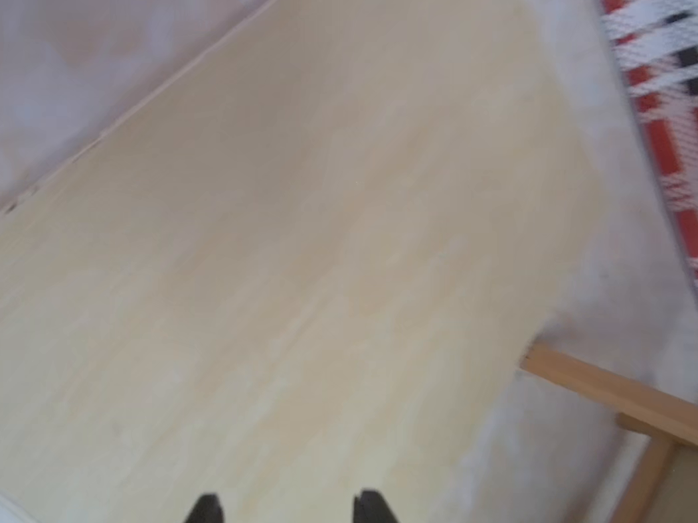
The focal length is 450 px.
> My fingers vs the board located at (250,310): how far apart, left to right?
2.0 cm to the left.
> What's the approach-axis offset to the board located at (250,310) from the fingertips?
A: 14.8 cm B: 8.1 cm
A
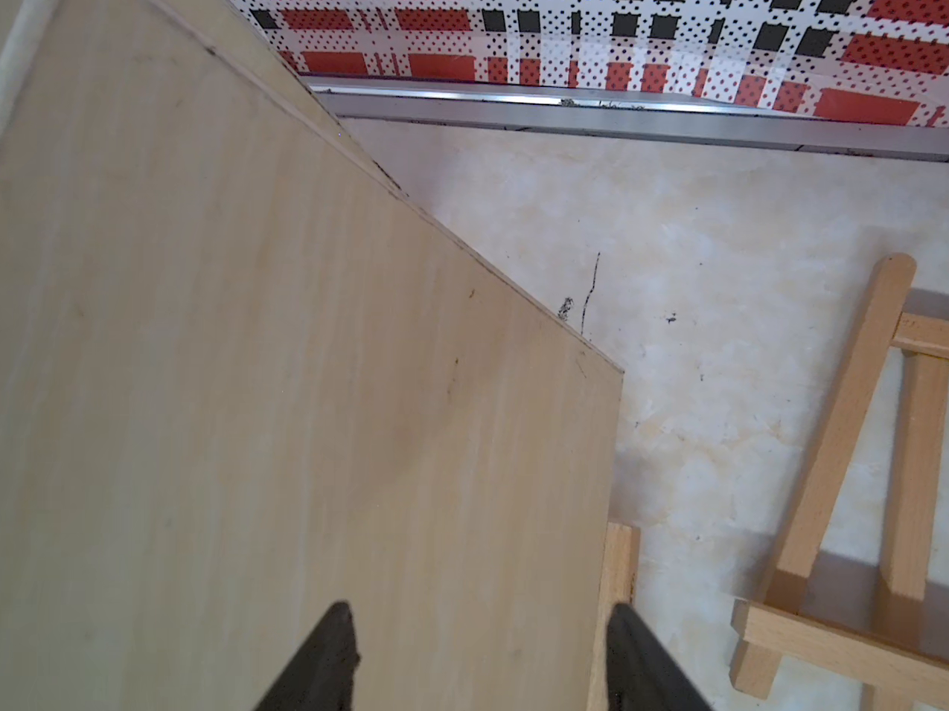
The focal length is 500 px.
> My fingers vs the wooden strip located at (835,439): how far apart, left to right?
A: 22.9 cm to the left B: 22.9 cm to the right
B
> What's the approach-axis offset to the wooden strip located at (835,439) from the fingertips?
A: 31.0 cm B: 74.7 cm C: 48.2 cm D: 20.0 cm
D
